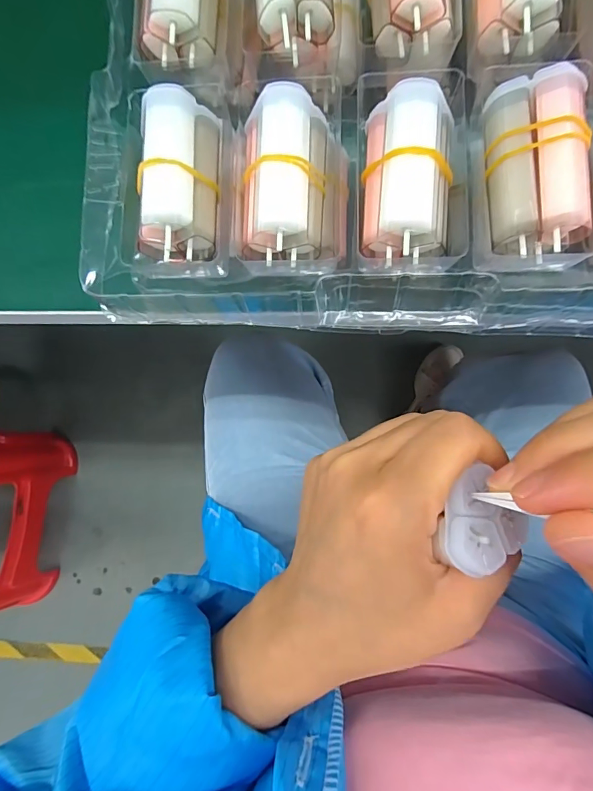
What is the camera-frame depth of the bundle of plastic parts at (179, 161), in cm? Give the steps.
Opposite edges: (182, 86), (173, 262)
True span parallel to the image plane ≈ 7.8 cm
Apparent span = √((182 - 173)² + (262 - 86)²) = 176 px
Focal length ≈ 410 px
Depth = focal length × true span / apparent span = 410 × 7.8 / 176 = 18.2 cm
